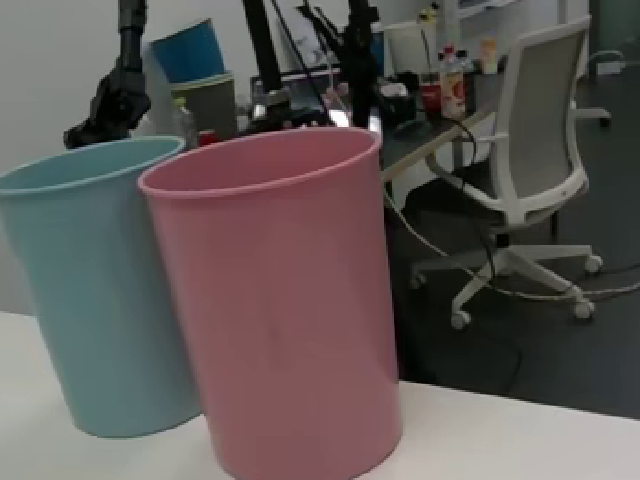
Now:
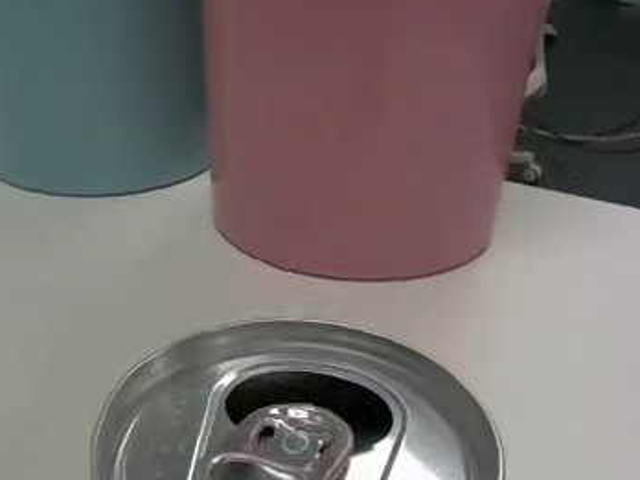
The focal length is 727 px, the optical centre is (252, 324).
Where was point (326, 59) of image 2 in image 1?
[247, 369]
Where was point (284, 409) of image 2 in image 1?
out of view
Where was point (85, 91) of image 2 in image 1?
[122, 373]
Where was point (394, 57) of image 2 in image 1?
[285, 365]
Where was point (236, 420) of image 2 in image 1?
out of view
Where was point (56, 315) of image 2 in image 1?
out of view
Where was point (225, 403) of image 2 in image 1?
out of view
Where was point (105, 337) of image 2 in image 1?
out of view
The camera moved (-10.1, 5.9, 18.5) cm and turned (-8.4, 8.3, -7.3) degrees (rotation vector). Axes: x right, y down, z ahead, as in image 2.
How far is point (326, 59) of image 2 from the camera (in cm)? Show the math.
Match in image 1: (247, 369)
Lens distortion: small
Corrected for the turn = (247, 369) rotated by (8.4, -8.3, 7.3) degrees = (142, 254)
Shift in y = 254 - 59 = 195 px
Pixels from centre = 254 - 324 = -70 px
Depth = (focal length * move down - pixels from centre * move ahead) / shift = (727 * 5.9 - (-70) * 18.5) / 195 = (4289.3 - (-1295)) / 195 = 5584.3 / 195 = 28.6 cm
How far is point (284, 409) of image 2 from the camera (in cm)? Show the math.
Match in image 1: out of view, so can't triangulate
Depth by eye ~ 10.0 cm
